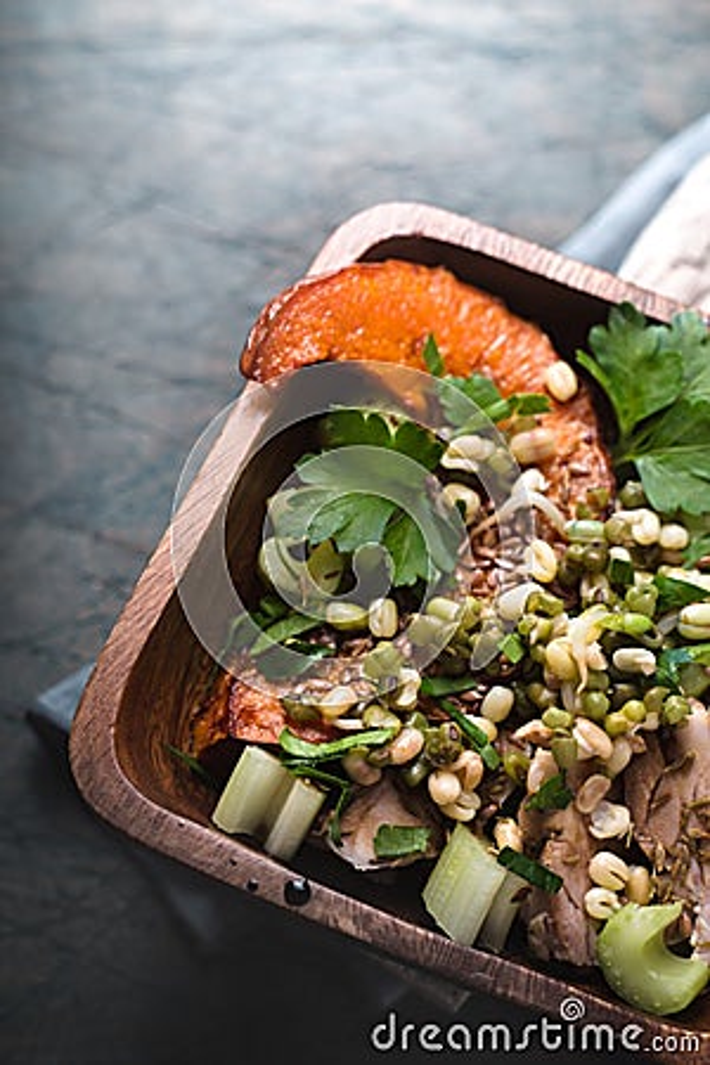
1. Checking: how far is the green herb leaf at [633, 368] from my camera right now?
0.538 m or so.
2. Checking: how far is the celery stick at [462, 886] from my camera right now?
0.488 m or so.
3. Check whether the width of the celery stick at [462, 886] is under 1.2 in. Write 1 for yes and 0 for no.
1
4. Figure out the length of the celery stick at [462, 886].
0.024 m or so.
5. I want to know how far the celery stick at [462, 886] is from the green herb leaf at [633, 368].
roughly 0.135 m
